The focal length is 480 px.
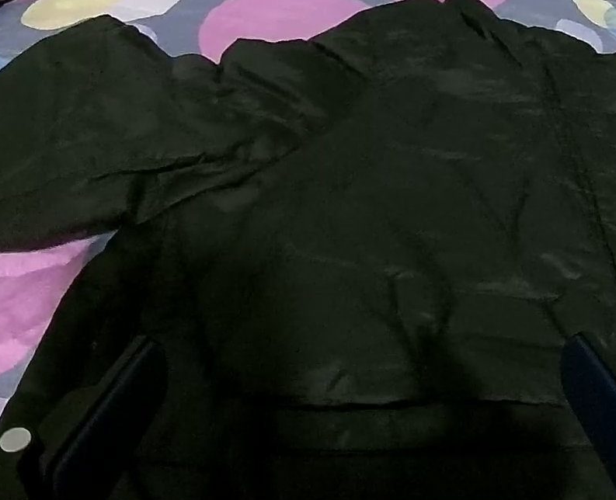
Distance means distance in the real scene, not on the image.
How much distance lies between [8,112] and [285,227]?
0.180 m

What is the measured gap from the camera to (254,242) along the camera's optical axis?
0.663 feet

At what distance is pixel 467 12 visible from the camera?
339 millimetres

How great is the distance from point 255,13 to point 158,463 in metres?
0.358

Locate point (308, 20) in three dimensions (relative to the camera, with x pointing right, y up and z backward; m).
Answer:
(-0.003, 0.193, -0.373)

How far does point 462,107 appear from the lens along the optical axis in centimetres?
28.6

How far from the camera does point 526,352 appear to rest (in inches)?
7.06

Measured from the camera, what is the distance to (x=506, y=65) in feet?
1.020

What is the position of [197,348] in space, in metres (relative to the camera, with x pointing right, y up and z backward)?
(-0.040, -0.036, -0.168)

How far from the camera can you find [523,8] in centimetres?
43.3

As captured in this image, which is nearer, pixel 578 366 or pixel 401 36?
pixel 578 366

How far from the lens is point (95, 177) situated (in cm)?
20.4

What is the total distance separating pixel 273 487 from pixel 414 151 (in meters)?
0.189

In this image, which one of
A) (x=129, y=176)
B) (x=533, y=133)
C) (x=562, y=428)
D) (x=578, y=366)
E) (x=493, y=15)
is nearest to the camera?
(x=578, y=366)

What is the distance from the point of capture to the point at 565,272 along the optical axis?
0.213 metres

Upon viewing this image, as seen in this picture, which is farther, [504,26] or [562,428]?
[504,26]

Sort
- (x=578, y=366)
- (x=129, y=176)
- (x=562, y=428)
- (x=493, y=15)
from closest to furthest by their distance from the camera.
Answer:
(x=578, y=366)
(x=562, y=428)
(x=129, y=176)
(x=493, y=15)

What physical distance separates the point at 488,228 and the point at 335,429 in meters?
0.130

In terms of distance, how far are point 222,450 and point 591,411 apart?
107 mm

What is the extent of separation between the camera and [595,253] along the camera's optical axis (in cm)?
22.4

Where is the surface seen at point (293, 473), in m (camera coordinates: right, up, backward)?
(-0.006, -0.070, -0.137)

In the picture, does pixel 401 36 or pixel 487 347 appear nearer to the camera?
pixel 487 347

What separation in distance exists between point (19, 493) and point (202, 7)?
1.322 ft
